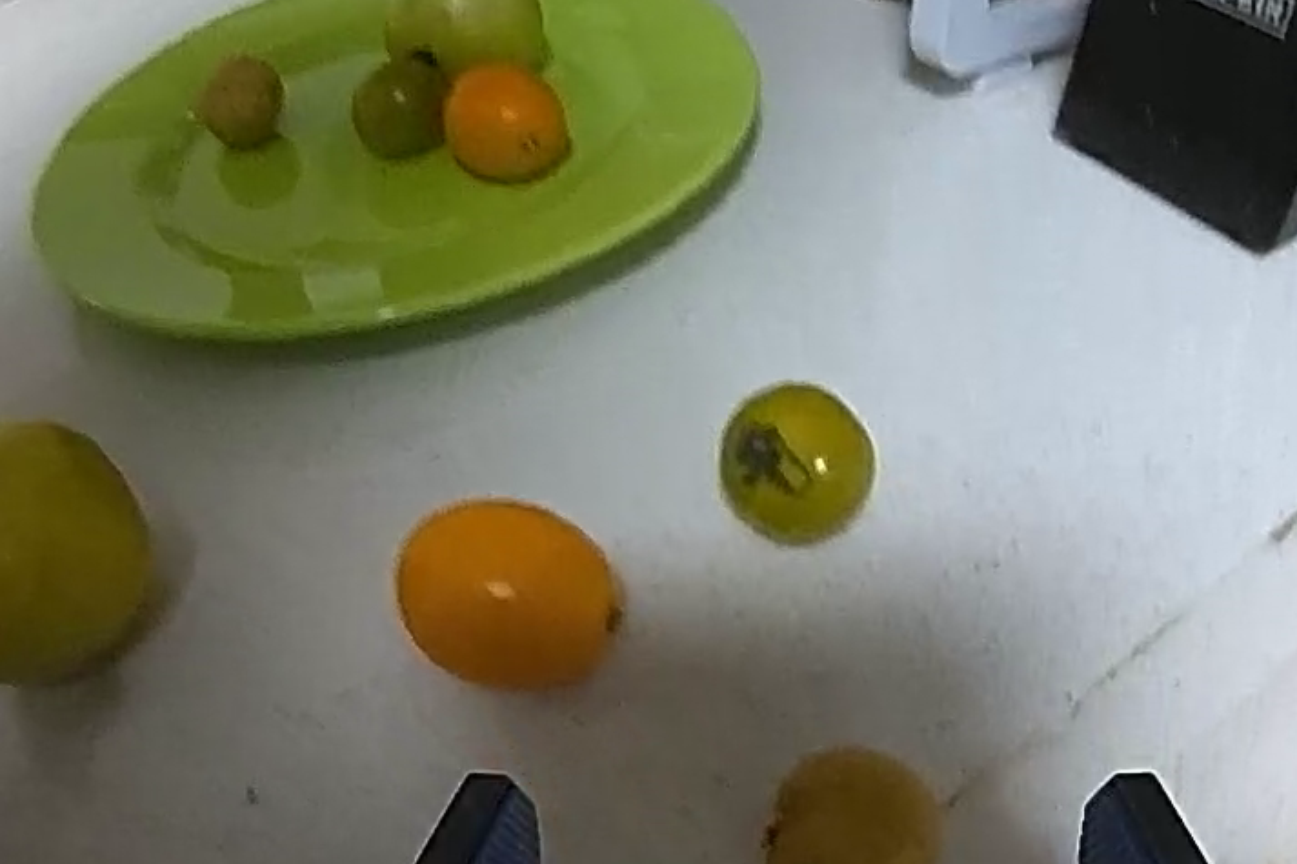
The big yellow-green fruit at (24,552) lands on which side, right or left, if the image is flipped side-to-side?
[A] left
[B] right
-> B
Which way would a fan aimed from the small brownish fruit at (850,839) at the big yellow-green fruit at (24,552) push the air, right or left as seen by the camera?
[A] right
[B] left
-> B
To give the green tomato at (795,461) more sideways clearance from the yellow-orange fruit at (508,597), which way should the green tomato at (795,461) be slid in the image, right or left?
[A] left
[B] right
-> B
